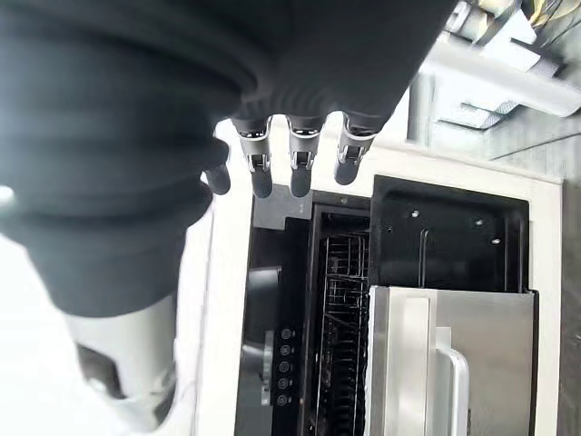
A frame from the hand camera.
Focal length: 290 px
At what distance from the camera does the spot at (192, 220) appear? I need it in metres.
0.066 meters

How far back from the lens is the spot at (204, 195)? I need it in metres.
0.067 meters

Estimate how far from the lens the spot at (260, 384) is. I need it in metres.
0.479 meters

